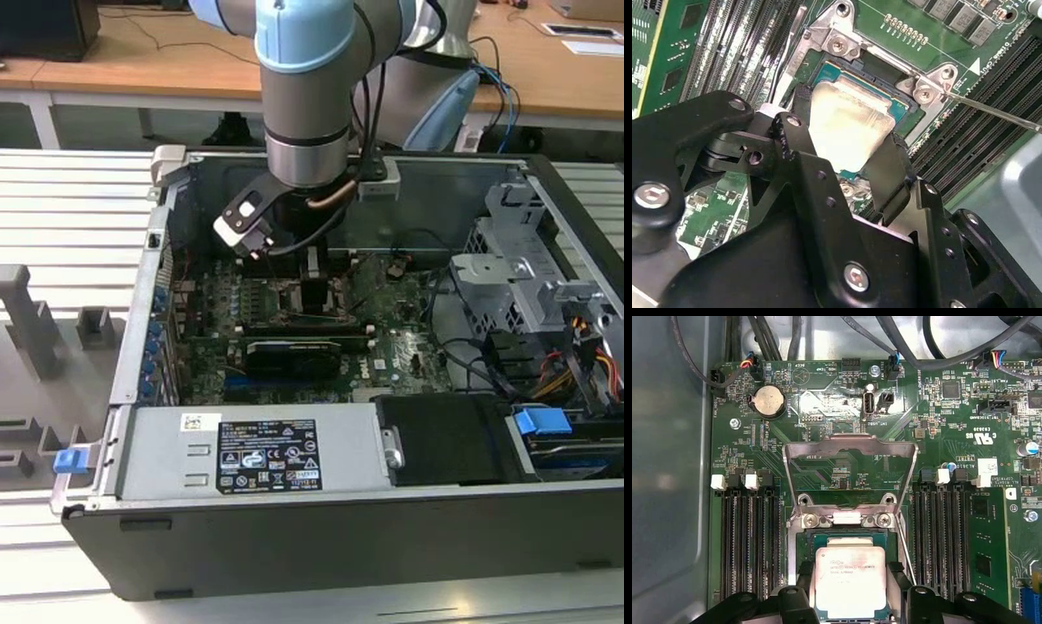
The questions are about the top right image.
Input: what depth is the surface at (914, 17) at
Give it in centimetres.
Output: Somewhere near 12.9 cm.
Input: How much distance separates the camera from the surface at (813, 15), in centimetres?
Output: I'd say 12.9 cm.
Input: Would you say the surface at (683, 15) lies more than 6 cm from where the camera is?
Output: Yes.
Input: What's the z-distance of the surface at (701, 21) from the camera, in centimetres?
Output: I'd estimate 12.4 cm.
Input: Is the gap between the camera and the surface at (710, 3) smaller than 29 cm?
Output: Yes.
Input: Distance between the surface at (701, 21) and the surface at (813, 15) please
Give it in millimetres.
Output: Roughly 46 mm in a straight line.
